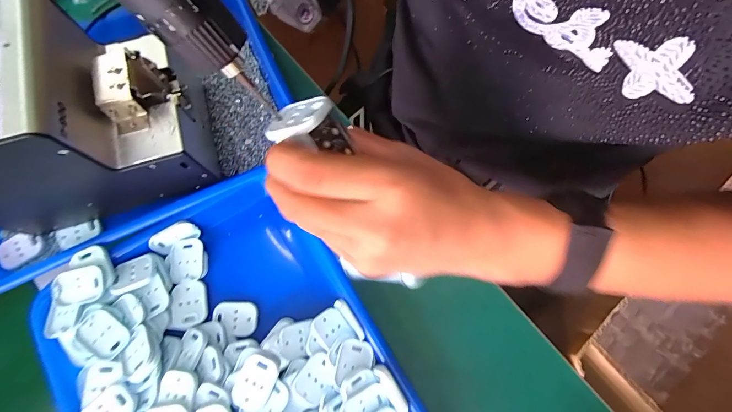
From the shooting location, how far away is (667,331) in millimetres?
688

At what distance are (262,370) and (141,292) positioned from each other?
130 mm

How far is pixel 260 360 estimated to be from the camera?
0.942 feet

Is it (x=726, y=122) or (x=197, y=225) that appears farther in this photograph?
(x=197, y=225)

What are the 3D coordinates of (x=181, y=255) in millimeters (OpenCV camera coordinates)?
(-175, 47, 334)

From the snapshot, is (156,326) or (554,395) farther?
(554,395)

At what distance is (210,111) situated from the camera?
1.245 ft

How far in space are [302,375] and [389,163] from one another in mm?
209

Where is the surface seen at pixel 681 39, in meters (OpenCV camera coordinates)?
(0.130, -0.069, 0.145)

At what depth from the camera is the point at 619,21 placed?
15.6cm

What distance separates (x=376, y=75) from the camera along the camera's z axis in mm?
435

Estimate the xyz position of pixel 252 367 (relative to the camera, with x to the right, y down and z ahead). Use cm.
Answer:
(-9.2, 13.1, 28.6)

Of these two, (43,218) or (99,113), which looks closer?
(99,113)

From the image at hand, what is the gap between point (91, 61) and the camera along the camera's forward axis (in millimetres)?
291

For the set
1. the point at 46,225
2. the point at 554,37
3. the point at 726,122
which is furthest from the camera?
the point at 46,225

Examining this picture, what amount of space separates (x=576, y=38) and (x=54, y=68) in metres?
0.335

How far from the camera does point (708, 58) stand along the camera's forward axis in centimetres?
14.3

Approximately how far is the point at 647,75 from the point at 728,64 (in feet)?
0.101

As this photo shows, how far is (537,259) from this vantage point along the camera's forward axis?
21.1 cm

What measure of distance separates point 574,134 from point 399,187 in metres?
0.130

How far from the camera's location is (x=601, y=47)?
0.587 feet

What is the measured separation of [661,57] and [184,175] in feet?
1.090

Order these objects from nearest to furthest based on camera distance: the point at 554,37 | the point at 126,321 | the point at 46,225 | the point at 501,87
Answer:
1. the point at 554,37
2. the point at 501,87
3. the point at 126,321
4. the point at 46,225
